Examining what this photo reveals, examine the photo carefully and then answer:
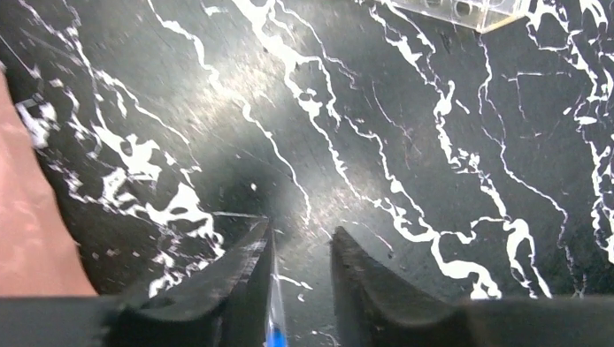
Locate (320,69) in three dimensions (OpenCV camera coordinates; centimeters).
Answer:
(0.8, -5.8, 21.6)

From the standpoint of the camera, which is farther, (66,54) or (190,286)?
(66,54)

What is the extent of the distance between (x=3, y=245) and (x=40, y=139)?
57mm

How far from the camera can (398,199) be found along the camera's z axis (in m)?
0.231

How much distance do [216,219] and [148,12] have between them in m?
0.114

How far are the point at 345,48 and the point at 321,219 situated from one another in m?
0.099

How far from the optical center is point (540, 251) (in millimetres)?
252

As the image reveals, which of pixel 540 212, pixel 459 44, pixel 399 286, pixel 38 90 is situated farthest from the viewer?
pixel 540 212

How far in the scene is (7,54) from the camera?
0.618 ft

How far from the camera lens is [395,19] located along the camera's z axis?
22.0 cm

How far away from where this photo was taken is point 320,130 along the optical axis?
21.9cm

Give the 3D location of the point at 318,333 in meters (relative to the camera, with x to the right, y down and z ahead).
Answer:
(0.007, 0.098, 0.230)

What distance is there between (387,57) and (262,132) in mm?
84

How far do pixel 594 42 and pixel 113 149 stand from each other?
0.974 ft

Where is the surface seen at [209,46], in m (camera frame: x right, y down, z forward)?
(-0.052, -0.068, 0.205)

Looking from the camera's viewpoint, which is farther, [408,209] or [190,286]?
[408,209]

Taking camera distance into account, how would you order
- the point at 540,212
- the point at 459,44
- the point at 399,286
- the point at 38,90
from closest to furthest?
the point at 399,286 → the point at 38,90 → the point at 459,44 → the point at 540,212

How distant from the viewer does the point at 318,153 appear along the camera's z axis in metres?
0.220

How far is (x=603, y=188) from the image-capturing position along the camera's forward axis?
10.07 inches

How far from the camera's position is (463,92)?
232 mm

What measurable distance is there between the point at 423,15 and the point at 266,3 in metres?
0.090

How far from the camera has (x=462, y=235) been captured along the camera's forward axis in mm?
241
